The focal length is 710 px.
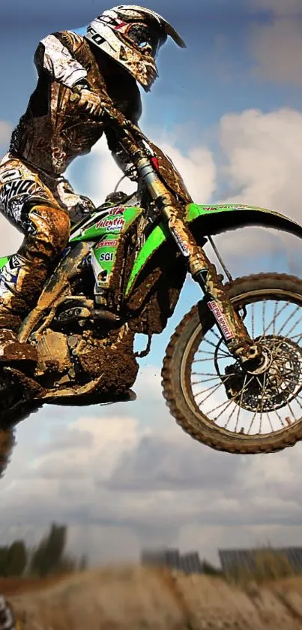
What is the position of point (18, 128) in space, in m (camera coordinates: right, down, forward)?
(-1.43, -2.01, 7.64)

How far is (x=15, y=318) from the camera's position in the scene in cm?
704

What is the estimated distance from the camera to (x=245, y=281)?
255 inches

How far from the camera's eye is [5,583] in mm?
6023

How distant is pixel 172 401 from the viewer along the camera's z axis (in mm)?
6406

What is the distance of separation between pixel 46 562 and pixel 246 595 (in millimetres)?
1701

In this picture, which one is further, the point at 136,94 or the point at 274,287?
the point at 136,94

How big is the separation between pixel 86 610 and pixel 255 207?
12.2ft

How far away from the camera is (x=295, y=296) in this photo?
6.29 metres

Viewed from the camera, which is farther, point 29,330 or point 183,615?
point 29,330

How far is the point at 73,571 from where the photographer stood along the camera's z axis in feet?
19.0

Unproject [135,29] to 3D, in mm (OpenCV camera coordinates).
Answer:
(-159, -2884, 7195)

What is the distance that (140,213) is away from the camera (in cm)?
693

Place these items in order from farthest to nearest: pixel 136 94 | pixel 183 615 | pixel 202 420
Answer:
1. pixel 136 94
2. pixel 202 420
3. pixel 183 615

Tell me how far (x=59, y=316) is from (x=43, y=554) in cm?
223

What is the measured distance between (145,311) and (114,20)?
9.62 feet

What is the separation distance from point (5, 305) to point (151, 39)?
3122 millimetres

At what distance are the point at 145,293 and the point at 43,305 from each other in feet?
3.41

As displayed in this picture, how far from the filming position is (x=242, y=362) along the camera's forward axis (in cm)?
613

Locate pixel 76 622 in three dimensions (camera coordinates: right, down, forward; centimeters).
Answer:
(-56, 228, 528)

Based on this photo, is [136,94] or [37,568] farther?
[136,94]

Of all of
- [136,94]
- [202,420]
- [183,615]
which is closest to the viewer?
[183,615]

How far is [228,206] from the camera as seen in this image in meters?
6.60
